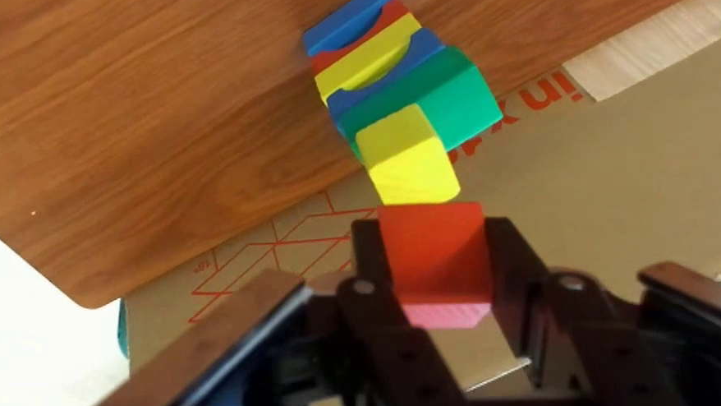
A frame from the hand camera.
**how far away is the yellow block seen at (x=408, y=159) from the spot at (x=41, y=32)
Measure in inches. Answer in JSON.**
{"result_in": 9.5}

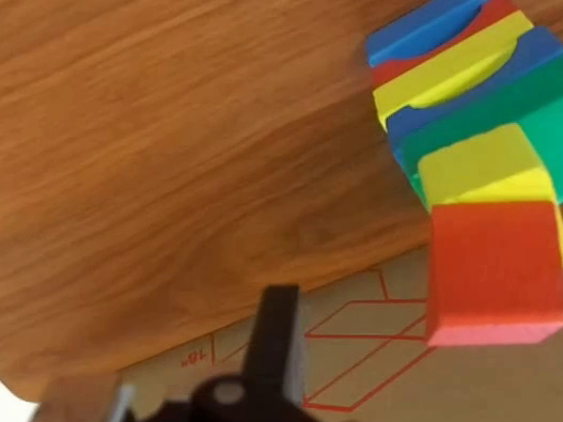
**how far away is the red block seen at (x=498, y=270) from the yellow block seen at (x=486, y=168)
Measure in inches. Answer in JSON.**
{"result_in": 1.1}

